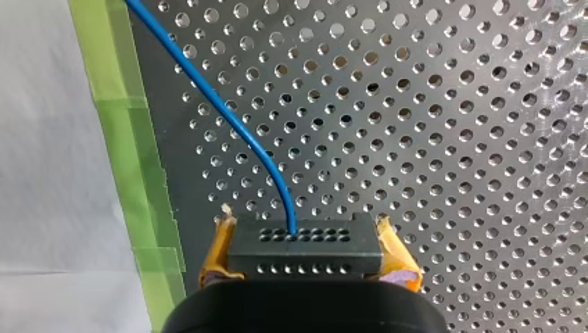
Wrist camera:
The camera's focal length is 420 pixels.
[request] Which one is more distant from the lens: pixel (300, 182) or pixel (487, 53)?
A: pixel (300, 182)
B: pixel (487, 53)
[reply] A
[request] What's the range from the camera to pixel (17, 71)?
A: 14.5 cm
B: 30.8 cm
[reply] B
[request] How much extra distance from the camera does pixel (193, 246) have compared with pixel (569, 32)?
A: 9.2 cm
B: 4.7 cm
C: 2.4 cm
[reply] A
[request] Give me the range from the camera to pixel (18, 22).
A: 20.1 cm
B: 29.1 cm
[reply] B
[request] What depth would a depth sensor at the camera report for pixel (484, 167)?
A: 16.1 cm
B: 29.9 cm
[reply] B
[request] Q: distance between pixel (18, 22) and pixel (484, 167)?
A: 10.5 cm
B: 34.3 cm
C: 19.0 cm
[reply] B
